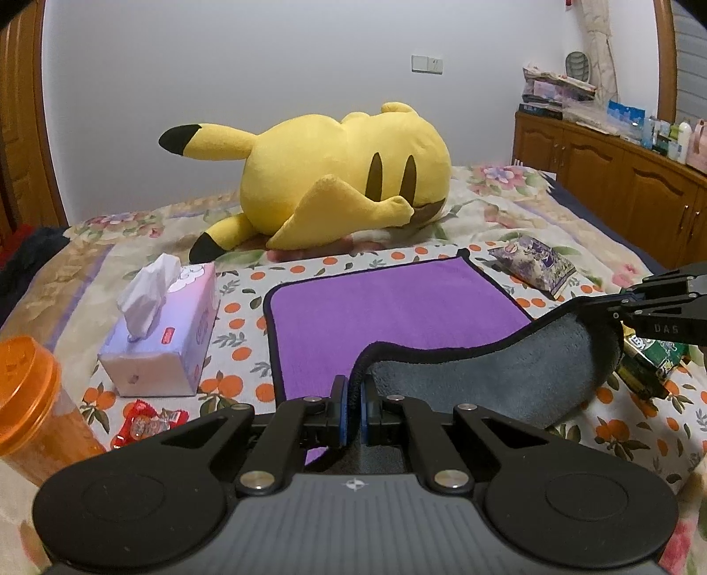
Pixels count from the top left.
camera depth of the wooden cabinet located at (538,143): 1469mm
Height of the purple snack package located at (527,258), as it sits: 39mm
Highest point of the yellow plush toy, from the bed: 204mm
